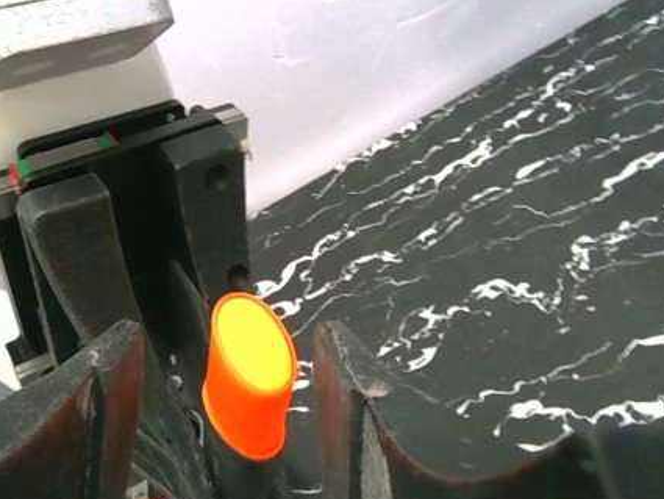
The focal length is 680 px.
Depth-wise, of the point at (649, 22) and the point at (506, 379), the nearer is the point at (506, 379).
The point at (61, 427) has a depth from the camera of eight centimetres.
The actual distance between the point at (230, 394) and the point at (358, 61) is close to fifty-nine centimetres.
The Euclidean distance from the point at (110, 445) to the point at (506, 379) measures forty-one centimetres.
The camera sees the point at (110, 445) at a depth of ten centimetres.
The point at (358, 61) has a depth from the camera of sixty-nine centimetres.
